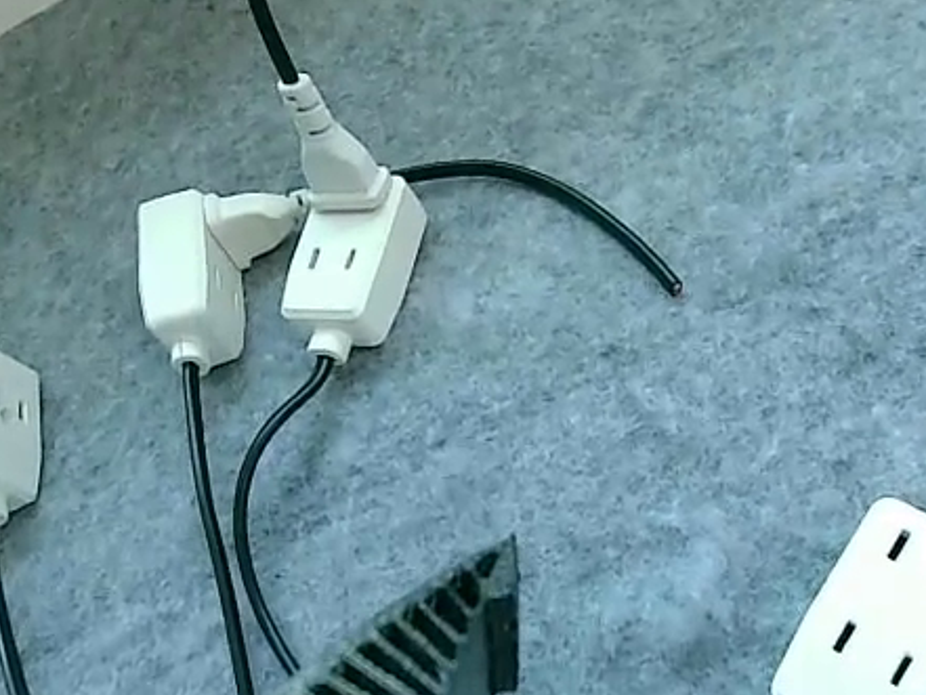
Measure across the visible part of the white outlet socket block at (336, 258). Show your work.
Physical size ≈ 3.2 cm
Opposite edges: (296, 246), (406, 280)
Size in the image = sqrt((406 - 296)^2 + (280 - 246)^2) = 115 px
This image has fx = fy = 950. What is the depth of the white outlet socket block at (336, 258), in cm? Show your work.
Distance = focal length * physical size / size in the image = 950 * 3.2 / 115 = 26.4 cm
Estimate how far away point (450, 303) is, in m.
0.27
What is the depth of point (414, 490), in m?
0.25
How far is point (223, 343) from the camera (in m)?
0.28
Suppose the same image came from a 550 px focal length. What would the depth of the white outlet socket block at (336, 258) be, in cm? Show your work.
Distance = focal length * physical size / size in the image = 550 * 3.2 / 115 = 15.3 cm
